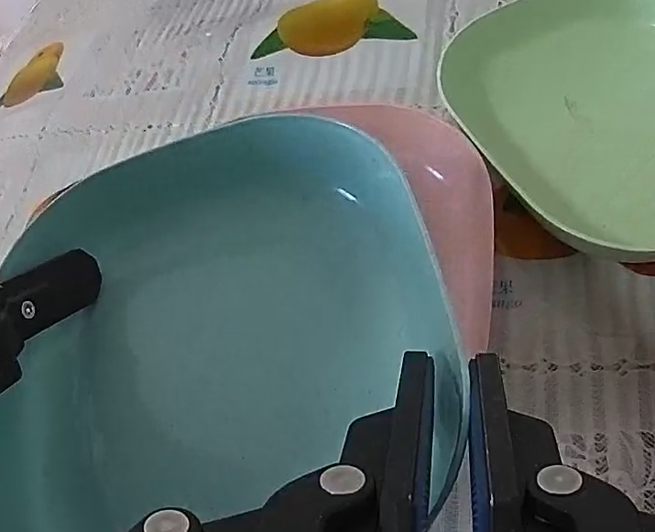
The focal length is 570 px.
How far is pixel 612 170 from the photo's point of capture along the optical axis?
203mm

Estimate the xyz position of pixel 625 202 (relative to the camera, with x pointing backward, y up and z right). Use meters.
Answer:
(-0.194, 0.024, 0.114)

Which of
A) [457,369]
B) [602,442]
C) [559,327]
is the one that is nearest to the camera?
[457,369]

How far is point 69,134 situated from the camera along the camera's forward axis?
1.040 ft

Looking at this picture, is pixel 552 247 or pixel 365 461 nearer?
pixel 365 461

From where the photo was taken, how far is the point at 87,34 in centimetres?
37.9

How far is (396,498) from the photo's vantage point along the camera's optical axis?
7.9cm

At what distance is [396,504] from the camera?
0.08m

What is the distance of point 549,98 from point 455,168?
0.265 feet

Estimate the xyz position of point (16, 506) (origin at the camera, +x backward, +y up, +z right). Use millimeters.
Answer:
(-149, -76, -103)

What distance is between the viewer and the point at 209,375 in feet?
0.58

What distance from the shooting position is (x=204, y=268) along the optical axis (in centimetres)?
19.3

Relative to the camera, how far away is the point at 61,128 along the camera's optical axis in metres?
0.32

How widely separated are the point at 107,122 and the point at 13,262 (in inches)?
6.49

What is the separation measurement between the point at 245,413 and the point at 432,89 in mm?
169

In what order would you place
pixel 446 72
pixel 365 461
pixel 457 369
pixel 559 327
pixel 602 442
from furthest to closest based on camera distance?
1. pixel 446 72
2. pixel 559 327
3. pixel 602 442
4. pixel 457 369
5. pixel 365 461

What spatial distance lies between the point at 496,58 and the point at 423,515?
0.21 meters

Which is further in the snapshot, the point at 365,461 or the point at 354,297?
the point at 354,297

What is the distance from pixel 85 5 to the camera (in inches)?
16.13

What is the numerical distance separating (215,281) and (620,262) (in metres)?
0.14

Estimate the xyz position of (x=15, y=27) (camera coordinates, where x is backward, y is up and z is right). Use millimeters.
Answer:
(-443, 211, -309)

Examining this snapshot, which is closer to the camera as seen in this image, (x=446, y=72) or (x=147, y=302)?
(x=147, y=302)

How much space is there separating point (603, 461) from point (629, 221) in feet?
0.30
